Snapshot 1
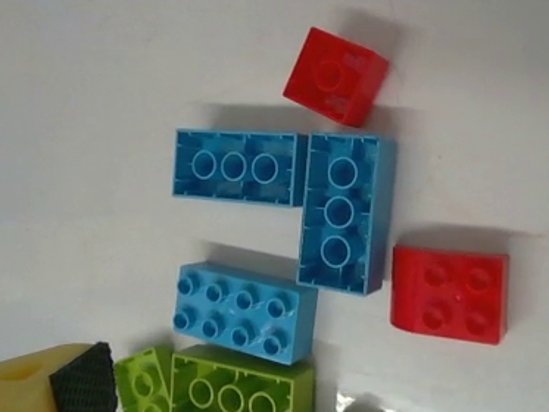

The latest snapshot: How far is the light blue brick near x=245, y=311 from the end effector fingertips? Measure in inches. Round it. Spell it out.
Seven inches
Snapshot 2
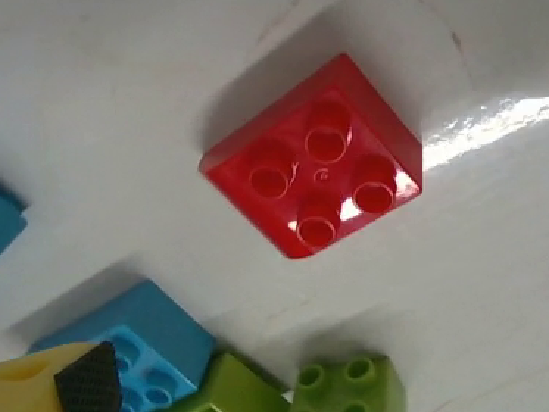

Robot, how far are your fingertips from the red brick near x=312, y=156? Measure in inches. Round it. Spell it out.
Two inches
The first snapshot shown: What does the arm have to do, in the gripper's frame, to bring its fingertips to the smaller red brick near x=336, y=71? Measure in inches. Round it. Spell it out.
Left: zero inches, up: zero inches and forward: six inches
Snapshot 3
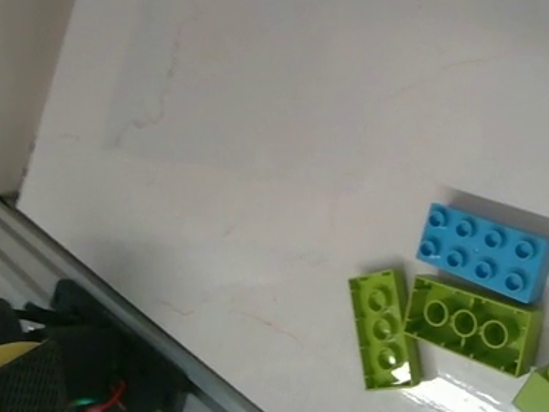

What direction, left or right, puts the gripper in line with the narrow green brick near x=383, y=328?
Right
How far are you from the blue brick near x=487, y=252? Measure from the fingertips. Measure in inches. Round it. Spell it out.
Eight inches
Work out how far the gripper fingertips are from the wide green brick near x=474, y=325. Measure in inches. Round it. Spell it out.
Eight inches
